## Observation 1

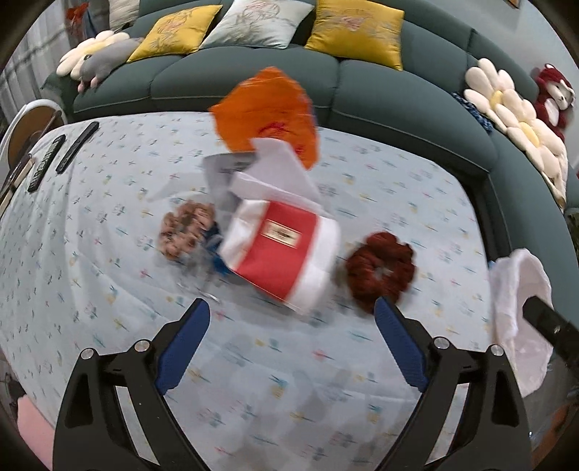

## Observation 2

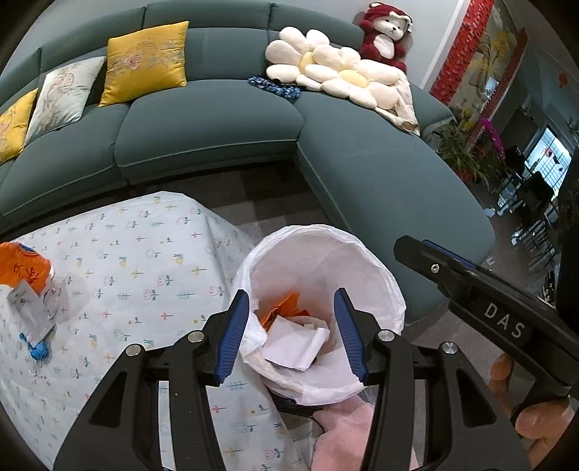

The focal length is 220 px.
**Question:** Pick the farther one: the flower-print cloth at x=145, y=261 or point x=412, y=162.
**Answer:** point x=412, y=162

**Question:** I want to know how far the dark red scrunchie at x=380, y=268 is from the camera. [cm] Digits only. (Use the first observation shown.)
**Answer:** 20.4

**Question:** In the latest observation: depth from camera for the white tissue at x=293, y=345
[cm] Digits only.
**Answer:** 38.6

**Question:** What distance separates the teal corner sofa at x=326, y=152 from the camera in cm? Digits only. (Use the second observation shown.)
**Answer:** 68.8

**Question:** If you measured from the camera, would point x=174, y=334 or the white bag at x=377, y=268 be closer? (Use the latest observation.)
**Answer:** point x=174, y=334

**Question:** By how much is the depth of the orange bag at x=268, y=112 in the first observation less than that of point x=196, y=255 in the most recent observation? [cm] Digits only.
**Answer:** 12.8

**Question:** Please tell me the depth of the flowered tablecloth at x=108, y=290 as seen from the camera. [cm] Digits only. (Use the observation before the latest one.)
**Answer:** 18.0

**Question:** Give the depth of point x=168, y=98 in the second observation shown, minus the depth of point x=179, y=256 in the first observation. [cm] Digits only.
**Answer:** 44.2

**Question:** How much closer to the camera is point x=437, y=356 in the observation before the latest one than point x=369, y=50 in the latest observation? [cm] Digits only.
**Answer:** 100.0

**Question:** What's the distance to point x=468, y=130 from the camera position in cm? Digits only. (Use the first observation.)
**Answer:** 56.1

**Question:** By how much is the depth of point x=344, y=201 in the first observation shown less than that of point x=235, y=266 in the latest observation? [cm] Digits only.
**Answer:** 14.9

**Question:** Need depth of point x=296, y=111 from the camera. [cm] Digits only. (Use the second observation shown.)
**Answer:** 78.7

